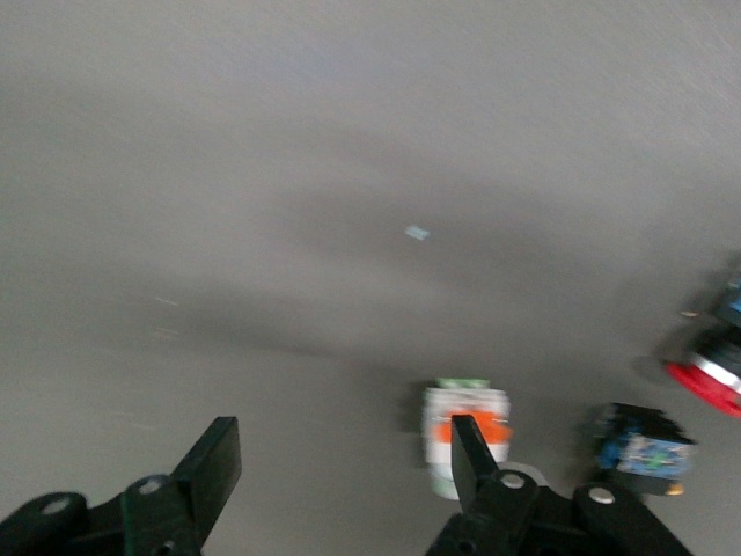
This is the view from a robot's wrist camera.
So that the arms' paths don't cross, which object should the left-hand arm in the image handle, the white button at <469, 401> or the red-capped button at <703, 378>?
the white button

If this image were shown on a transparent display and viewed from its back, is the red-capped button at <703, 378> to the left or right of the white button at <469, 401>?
left

